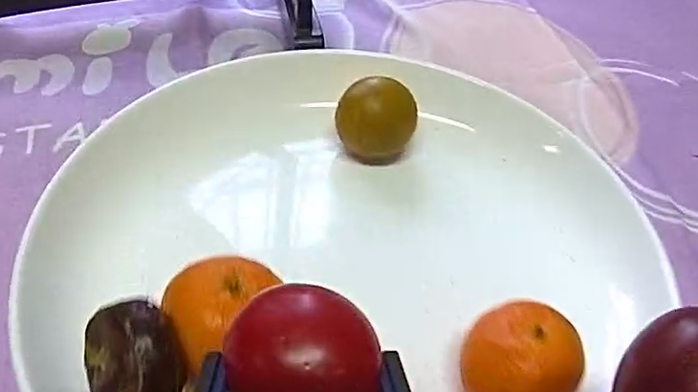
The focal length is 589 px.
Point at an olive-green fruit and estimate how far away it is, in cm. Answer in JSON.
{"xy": [376, 118], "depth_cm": 26.3}
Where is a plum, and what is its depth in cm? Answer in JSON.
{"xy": [688, 382], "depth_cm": 10.4}
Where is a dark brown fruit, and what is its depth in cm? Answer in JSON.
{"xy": [134, 359], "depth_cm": 16.8}
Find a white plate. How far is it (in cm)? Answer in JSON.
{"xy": [586, 210], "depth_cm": 24.9}
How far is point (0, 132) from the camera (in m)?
0.287
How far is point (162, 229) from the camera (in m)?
0.247
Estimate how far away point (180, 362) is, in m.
0.174
